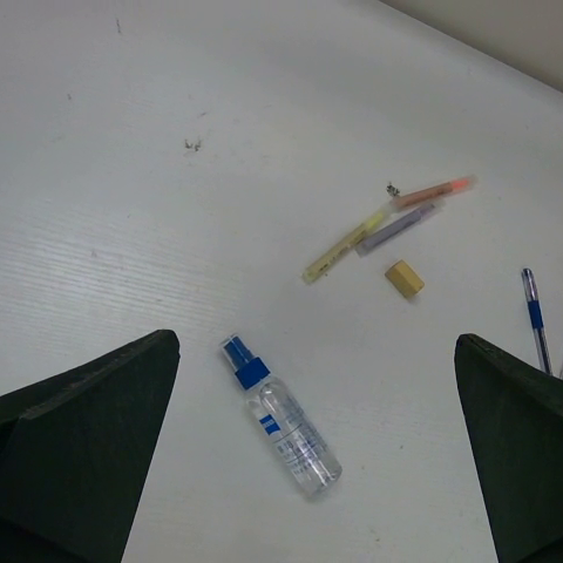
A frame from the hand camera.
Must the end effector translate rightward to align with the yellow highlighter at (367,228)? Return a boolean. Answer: true
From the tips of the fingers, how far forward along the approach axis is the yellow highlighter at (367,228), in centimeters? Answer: ~23.8cm
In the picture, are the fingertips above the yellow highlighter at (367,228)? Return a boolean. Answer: false
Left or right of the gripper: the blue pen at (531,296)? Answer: right
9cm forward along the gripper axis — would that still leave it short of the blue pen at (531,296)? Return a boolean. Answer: true
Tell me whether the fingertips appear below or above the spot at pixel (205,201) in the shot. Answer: below
